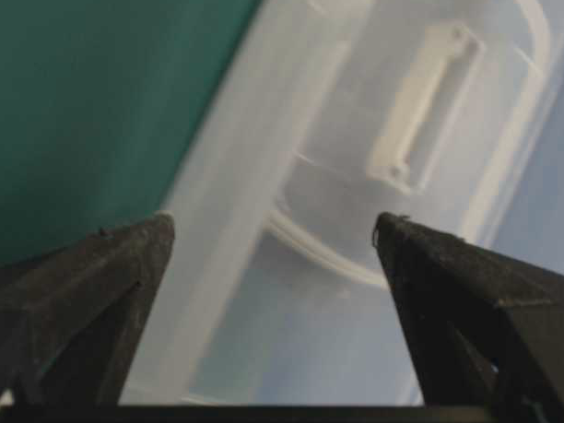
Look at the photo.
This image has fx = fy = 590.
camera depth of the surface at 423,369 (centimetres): 13.0
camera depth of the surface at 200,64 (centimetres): 18.2
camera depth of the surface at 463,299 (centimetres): 10.6
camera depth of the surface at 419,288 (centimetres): 13.2
